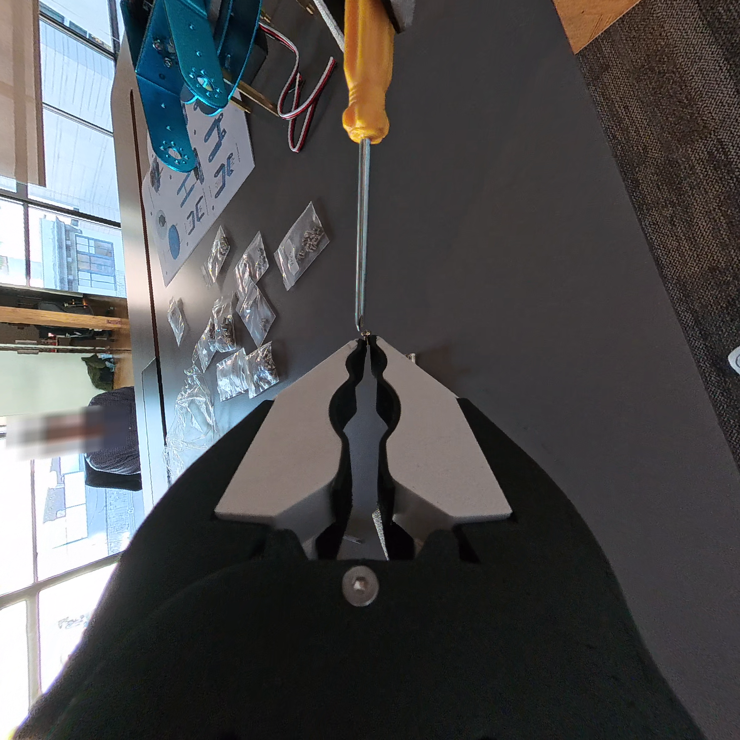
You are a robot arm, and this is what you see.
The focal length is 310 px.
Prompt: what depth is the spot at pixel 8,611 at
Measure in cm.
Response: It's 220.3 centimeters away.

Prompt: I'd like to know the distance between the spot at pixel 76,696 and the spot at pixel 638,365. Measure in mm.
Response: Roughly 165 millimeters in a straight line.

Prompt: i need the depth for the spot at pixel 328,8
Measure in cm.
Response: Depth: 10.8 centimeters.

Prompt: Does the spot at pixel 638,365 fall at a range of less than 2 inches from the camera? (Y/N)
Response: N

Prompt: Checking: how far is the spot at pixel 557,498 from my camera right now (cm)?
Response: It's about 6.7 centimeters away.

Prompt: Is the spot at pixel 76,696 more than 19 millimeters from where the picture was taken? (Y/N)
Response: Y

